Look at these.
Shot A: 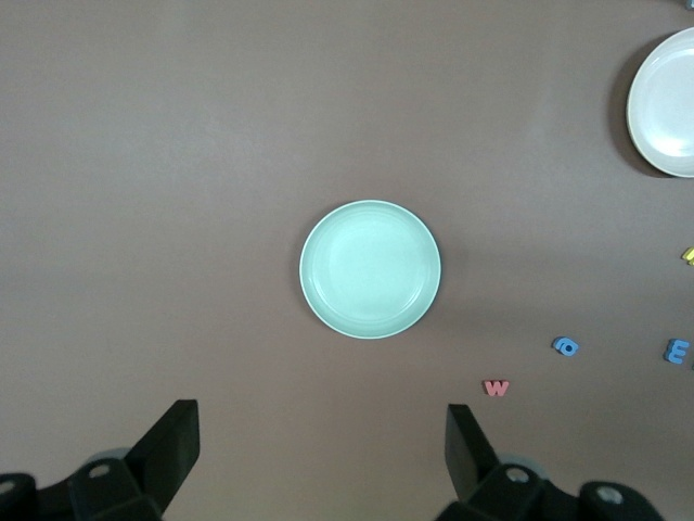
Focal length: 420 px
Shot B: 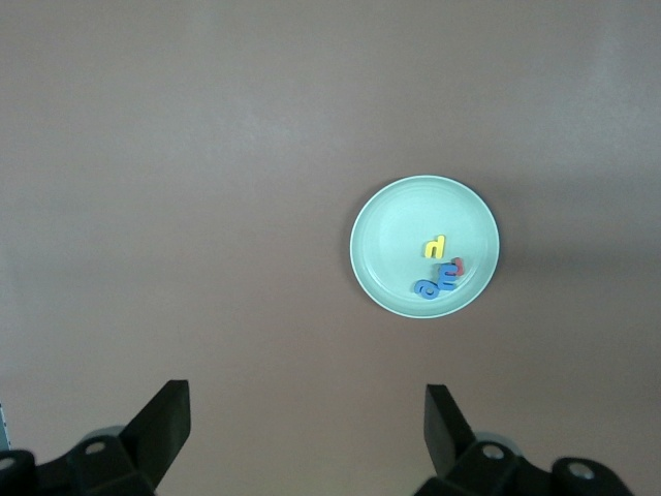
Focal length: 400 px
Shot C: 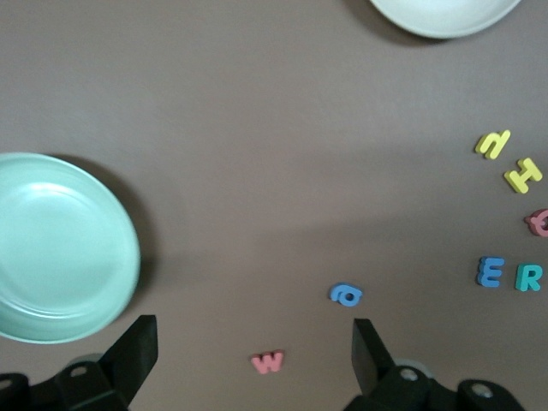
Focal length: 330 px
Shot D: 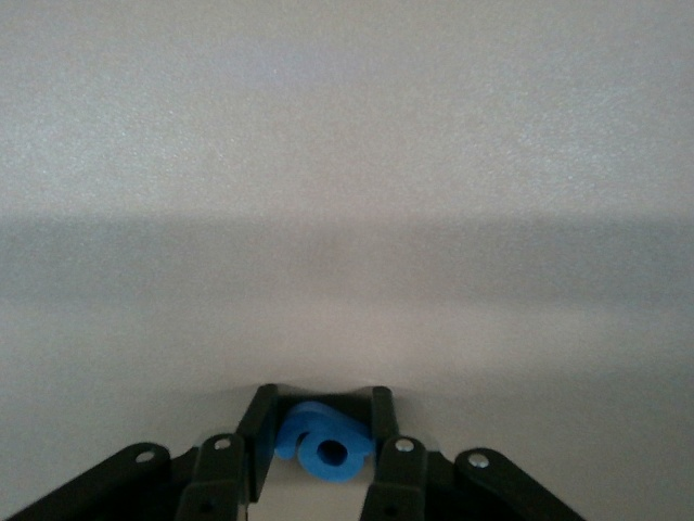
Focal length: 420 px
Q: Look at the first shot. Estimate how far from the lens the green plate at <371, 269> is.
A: Roughly 617 millimeters from the viewpoint.
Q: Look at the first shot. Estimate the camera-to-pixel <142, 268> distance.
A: Depth: 612 millimeters.
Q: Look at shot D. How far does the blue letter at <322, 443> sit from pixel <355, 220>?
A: I'd say 80 millimeters.
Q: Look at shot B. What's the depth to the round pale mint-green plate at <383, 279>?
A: I'd estimate 584 millimeters.
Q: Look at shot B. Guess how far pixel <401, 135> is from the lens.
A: Somewhere near 541 millimeters.
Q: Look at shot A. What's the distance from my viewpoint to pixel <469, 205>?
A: Somewhere near 611 millimeters.
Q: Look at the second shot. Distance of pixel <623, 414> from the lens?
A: Approximately 594 millimeters.
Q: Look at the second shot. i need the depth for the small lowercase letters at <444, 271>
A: The small lowercase letters at <444, 271> sits about 557 millimeters away.
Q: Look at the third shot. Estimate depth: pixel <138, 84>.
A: Roughly 331 millimeters from the viewpoint.
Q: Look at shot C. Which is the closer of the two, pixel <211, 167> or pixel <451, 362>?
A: The nearer one is pixel <211, 167>.
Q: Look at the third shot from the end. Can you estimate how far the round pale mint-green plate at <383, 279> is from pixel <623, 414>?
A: That's roughly 415 millimeters.
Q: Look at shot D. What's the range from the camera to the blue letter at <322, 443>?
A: It's 150 millimeters away.
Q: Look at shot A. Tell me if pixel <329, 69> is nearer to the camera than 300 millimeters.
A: No.
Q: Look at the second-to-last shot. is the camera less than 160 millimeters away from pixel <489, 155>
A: No.
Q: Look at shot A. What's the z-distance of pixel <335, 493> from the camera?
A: It's roughly 678 millimeters from the lens.
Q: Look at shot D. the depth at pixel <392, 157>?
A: Estimated at 144 millimeters.
